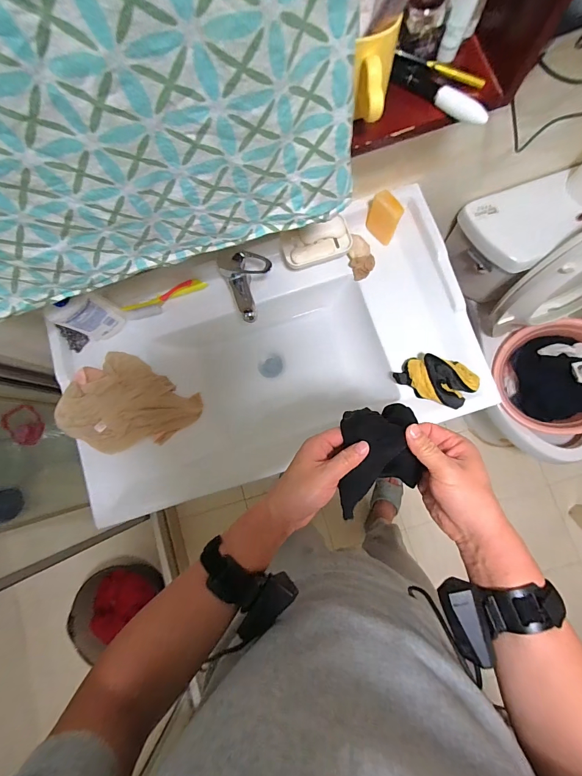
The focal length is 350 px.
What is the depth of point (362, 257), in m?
0.693
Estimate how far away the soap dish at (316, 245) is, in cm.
68.8
